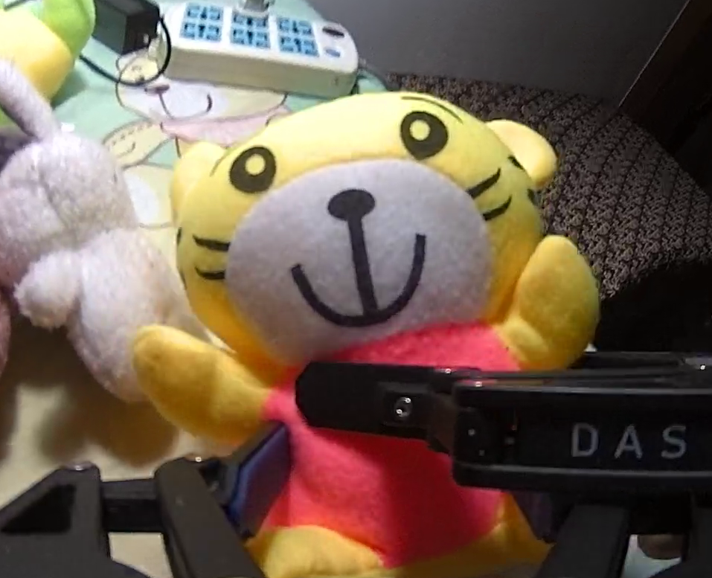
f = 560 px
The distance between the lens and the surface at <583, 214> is 734 millimetres.
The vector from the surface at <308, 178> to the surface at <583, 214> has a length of 671 millimetres.
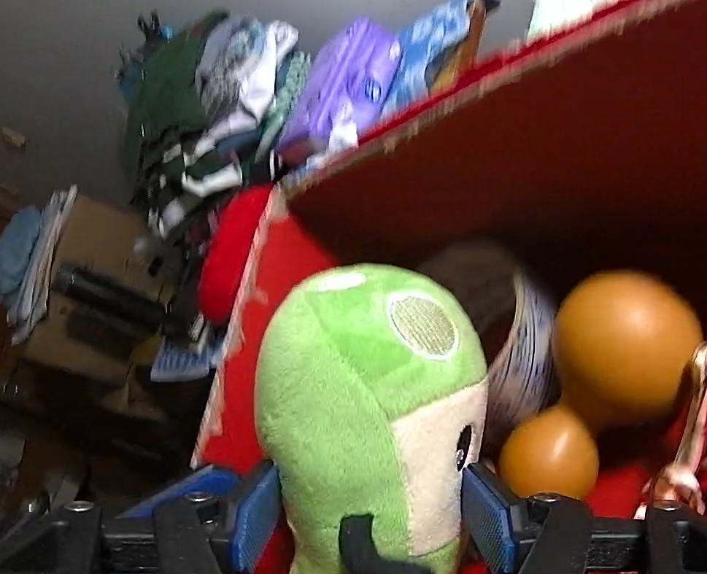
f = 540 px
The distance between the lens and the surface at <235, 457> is 198 millimetres.
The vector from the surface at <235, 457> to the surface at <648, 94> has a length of 188 millimetres.
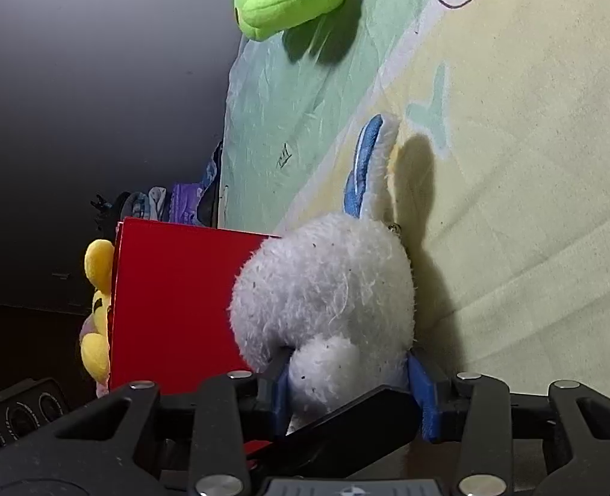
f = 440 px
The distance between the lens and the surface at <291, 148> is 368 millimetres.
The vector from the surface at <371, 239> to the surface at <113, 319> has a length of 216 millimetres.
